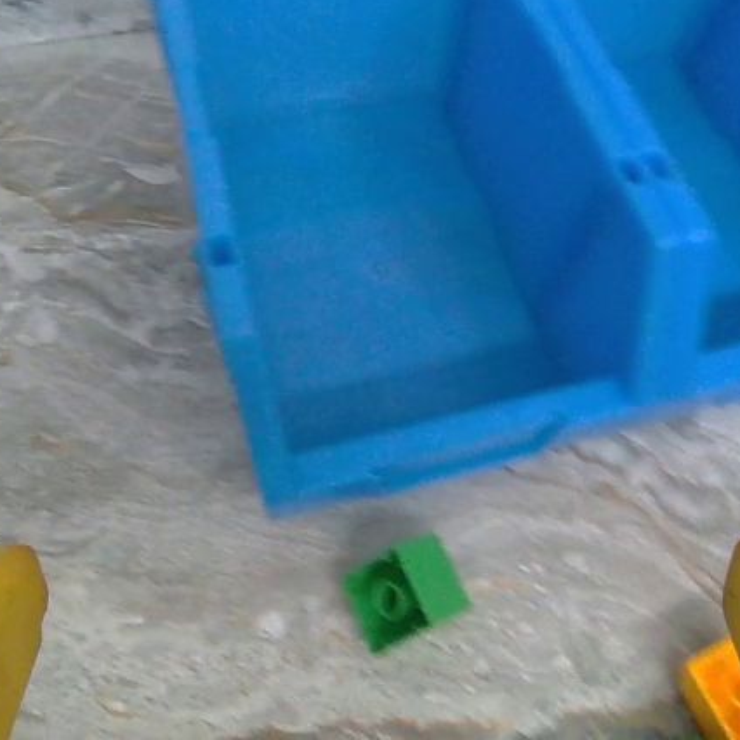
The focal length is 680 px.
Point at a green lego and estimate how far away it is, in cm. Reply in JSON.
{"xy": [407, 591], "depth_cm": 25.2}
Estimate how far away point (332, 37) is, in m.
0.346
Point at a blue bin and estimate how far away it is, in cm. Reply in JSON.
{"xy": [555, 174], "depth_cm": 27.2}
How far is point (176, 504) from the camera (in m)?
0.285
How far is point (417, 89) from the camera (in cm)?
38.6
